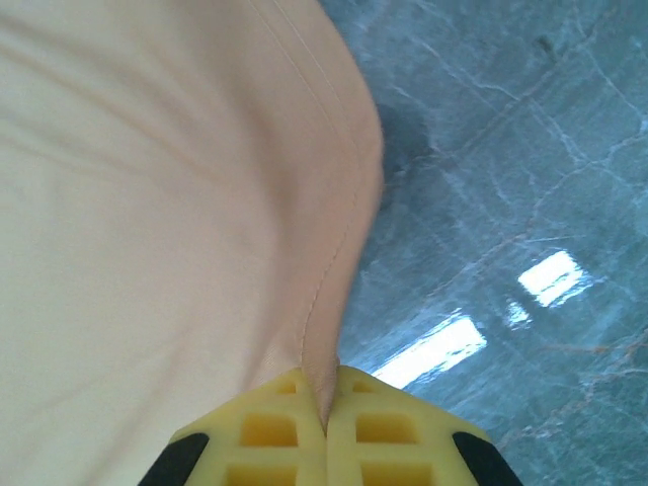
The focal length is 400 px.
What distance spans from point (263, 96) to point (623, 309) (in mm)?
140

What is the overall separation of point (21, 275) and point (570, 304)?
8.21 inches

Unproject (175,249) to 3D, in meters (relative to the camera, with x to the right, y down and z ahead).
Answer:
(-0.057, 0.004, 0.147)

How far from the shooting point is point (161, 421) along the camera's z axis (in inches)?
6.54

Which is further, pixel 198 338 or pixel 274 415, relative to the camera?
pixel 198 338

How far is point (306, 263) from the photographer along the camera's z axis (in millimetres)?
142

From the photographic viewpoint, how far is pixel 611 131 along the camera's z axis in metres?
0.120

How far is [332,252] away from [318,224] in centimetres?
1.1

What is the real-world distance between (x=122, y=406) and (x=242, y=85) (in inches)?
5.54

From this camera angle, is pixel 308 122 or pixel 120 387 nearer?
pixel 308 122

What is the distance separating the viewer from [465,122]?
0.125 m

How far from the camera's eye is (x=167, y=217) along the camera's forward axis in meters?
0.144

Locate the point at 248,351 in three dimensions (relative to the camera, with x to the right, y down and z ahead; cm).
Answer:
(-3.1, 4.3, 15.3)

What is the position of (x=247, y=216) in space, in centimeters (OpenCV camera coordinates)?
(-2.9, -0.8, 14.0)

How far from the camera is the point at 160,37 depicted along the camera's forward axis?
0.128m

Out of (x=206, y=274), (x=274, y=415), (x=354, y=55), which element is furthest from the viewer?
(x=206, y=274)

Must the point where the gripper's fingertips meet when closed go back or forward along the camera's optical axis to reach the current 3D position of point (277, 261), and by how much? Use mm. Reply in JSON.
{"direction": "forward", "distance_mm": 50}

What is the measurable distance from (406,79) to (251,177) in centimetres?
6.0

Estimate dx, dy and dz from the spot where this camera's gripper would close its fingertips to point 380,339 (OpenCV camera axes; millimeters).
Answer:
(19, 2, 54)

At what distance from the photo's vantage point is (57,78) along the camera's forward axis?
13.7 cm

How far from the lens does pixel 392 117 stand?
12.8 cm

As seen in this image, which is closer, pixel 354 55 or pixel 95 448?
pixel 354 55

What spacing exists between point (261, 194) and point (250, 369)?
69 millimetres

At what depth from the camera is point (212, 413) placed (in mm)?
69

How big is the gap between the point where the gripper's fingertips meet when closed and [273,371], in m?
0.066

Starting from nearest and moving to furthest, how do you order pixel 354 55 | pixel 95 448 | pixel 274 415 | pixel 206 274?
pixel 274 415
pixel 354 55
pixel 206 274
pixel 95 448

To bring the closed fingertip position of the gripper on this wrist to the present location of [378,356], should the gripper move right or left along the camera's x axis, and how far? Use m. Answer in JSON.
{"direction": "right", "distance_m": 0.018}
